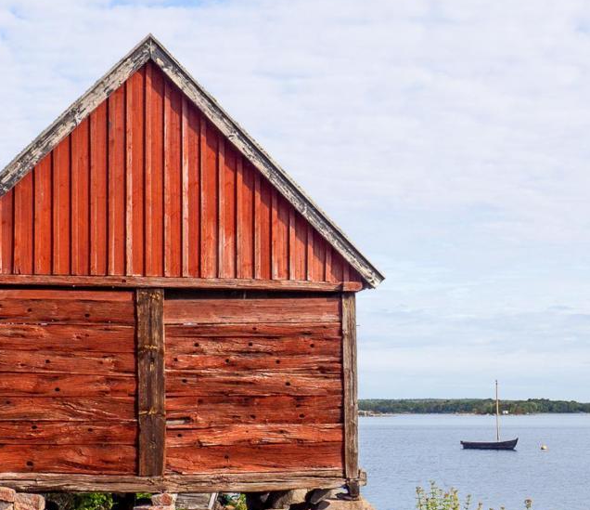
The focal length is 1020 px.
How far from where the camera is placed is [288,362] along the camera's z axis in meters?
15.0

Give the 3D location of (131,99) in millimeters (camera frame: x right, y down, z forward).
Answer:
(-2386, -2255, 14972)

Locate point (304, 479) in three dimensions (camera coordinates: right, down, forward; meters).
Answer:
(0.14, 3.27, 14.84)

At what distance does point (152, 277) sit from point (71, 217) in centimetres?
143

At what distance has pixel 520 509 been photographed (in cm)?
5326

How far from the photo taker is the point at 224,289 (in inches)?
588

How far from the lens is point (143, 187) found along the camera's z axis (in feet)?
48.8

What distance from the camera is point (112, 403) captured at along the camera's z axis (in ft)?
47.3

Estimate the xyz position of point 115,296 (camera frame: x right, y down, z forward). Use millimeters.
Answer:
(-2565, 597, 14593)

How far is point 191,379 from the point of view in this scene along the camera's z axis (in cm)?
1465

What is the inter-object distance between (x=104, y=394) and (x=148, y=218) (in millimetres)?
2592

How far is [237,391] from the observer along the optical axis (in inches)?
581

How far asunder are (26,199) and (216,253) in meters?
2.80

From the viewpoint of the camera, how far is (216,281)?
14.8 meters

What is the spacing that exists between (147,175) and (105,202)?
0.72 m

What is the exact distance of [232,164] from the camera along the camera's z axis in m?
15.1

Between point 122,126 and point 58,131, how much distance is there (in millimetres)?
917

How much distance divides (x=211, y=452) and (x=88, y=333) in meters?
2.44
